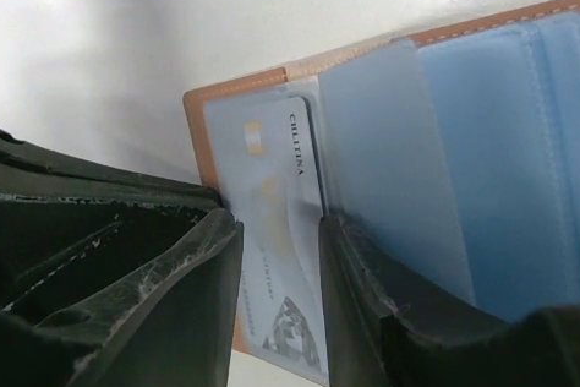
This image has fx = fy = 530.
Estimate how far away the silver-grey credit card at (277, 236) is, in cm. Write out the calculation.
Actual size ~ 9.5 cm
Edge pixels: (254, 100), (301, 374)
Apparent size = sqrt((301 - 254)**2 + (374 - 100)**2) = 278 px
Depth = focal length * actual size / apparent size = 530 * 9.5 / 278 = 18.1 cm
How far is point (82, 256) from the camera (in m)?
0.174
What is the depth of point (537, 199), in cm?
10.7
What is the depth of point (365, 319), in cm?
7.6
